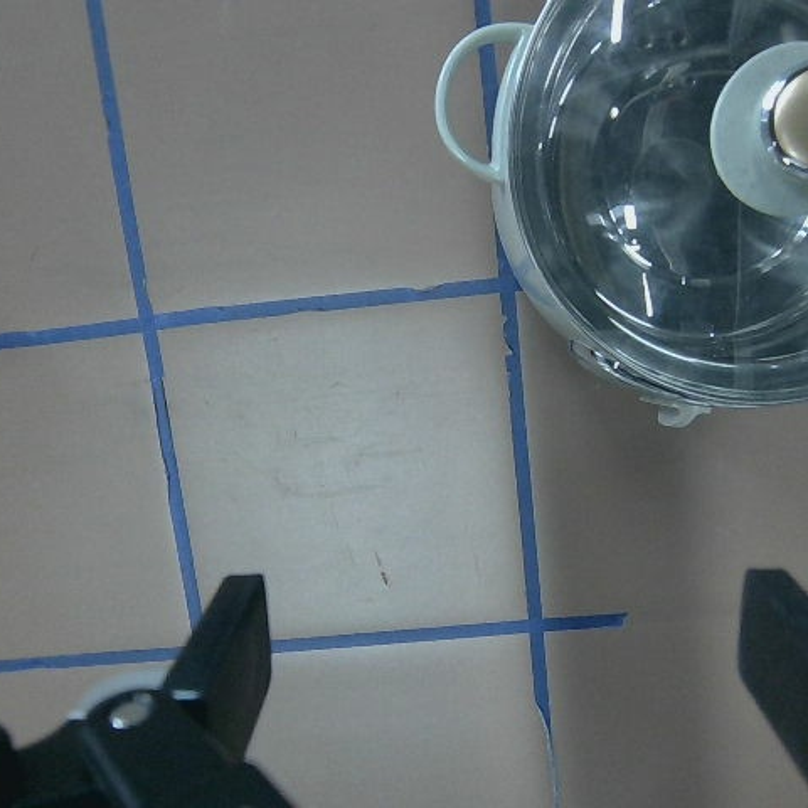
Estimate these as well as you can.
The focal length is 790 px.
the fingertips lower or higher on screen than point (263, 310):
Lower.
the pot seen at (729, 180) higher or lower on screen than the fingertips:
Higher.
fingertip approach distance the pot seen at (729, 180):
8 inches.
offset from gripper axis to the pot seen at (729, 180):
4 inches to the right and 4 inches up.
